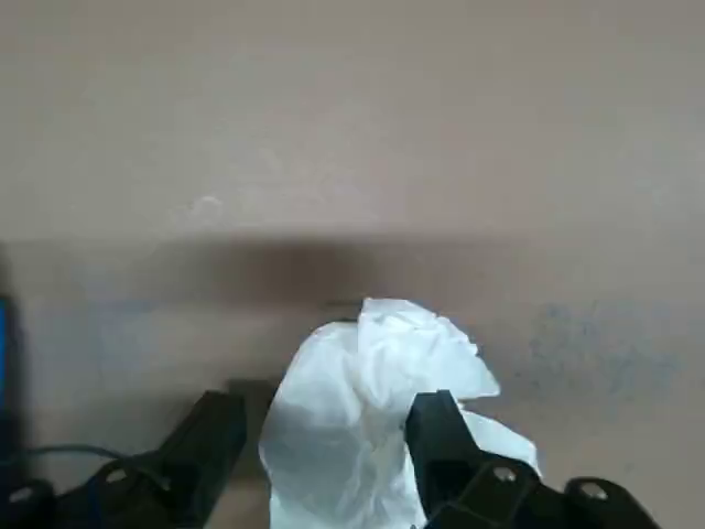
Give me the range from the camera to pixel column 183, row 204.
approximately 16.8cm
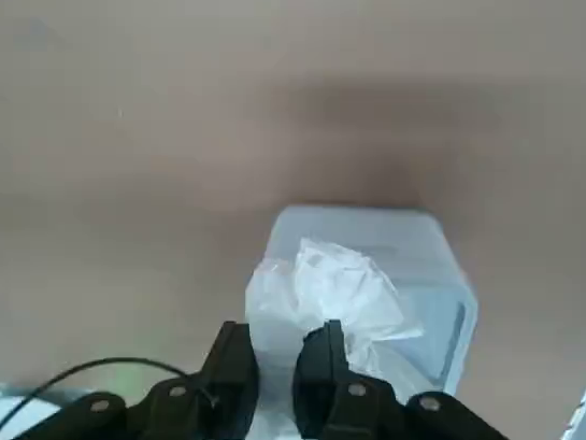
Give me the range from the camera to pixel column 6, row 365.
approximately 51.4cm
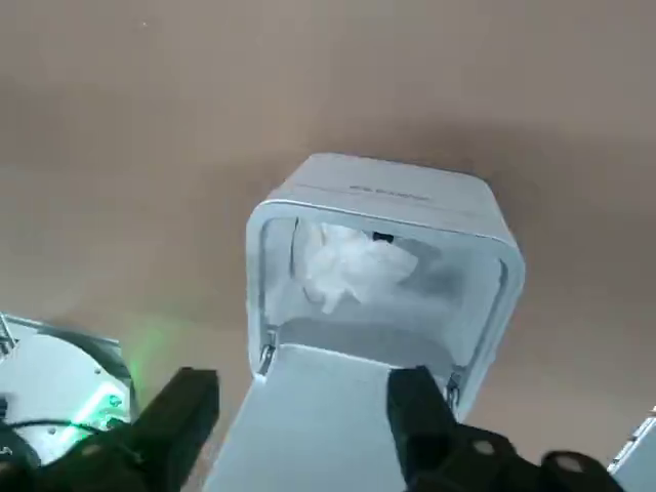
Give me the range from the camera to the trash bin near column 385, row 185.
approximately 24.9cm
